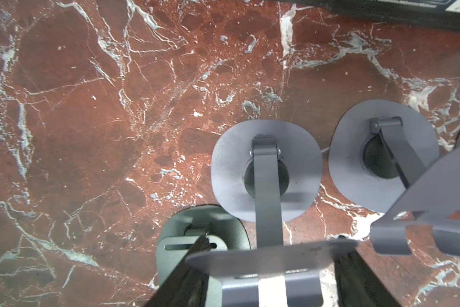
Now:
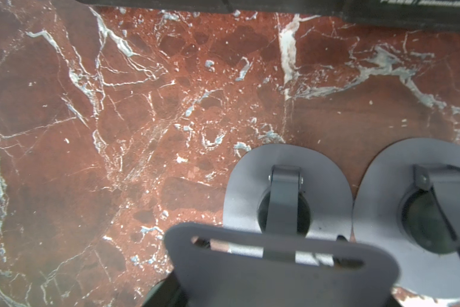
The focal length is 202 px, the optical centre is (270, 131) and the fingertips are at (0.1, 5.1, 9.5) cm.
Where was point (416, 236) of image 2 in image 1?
[372, 168]
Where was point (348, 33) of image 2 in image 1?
[331, 21]
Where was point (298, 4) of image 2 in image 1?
out of view
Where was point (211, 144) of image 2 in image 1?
[223, 102]
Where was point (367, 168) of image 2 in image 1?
[339, 121]
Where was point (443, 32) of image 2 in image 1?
[397, 24]
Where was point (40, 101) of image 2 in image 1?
[69, 63]
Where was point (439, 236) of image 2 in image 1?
[387, 166]
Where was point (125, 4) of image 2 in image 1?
out of view
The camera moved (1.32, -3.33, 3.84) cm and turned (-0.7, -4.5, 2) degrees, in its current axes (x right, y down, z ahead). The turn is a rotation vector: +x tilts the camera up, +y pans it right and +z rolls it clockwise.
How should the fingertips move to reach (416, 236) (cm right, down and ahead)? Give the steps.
Match in image 1: (372, 168)
Lens distortion: small
With the camera's turn undone = (372, 168) rotated by (0.7, 4.5, -2) degrees = (394, 163)
Disparity in y = 163 - 236 = -73 px
Pixels from centre = 163 - 131 = 32 px
Depth = (focal length · move down - pixels from centre · move ahead) / disparity = (202 · (-3.33) - 32 · 3.84) / (-73) = (-672.66 - 122.88) / (-73) = -795.54 / (-73) = 10.9 cm
Right of the camera ≈ 7.9 cm
Down from the camera ≈ 5.3 cm
From the fingertips = (right, down, depth) - fingertips = (7.9, 5.3, 10.9) - (0.1, 5.1, 9.5) = (7.8, 0.2, 1.4) cm
Between the fingers? no
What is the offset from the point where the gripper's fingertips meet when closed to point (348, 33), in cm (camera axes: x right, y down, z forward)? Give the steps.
Match in image 1: (331, 21)
Lens distortion: small, but non-square pixels can throw off triangulation
Depth by eye ≈ 12.9 cm
Right of the camera ≈ 5.0 cm
Down from the camera ≈ -5.8 cm
From the fingertips = (right, down, depth) - fingertips = (5.0, -5.8, 12.9) - (0.1, 5.1, 9.5) = (4.9, -10.9, 3.4) cm
Between the fingers? no
